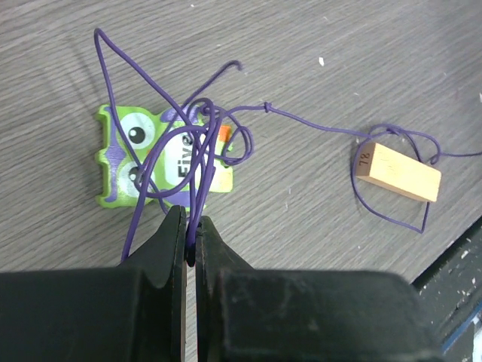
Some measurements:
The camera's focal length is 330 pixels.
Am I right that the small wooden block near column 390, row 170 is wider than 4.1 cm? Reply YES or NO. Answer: NO.
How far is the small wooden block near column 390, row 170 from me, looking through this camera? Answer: 22.8 cm.
